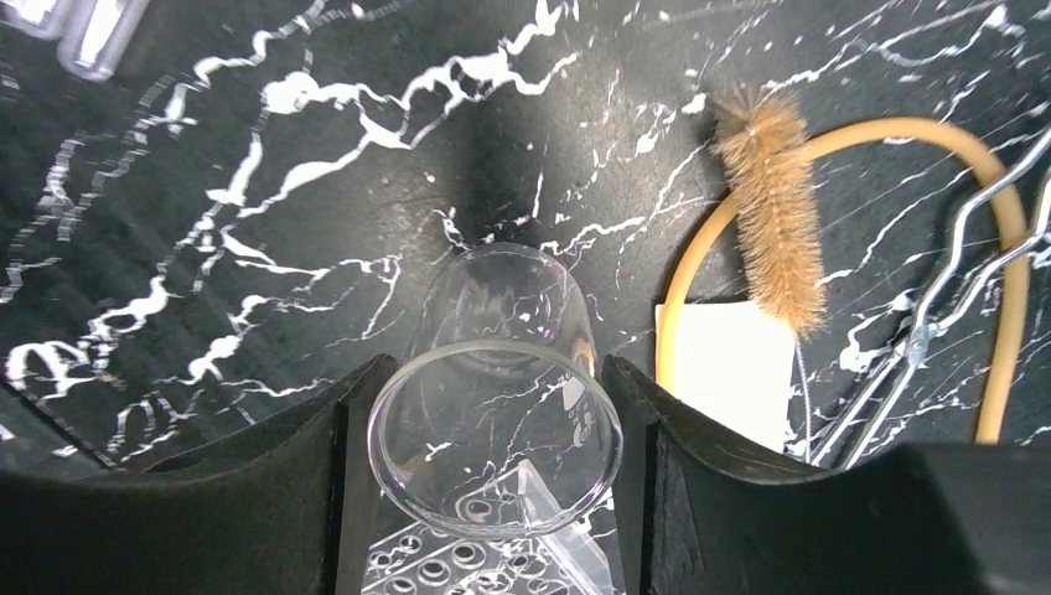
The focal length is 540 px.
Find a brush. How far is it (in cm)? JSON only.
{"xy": [760, 124], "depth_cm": 17.4}
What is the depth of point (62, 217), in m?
0.209
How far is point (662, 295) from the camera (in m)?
0.222
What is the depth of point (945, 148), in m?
0.198
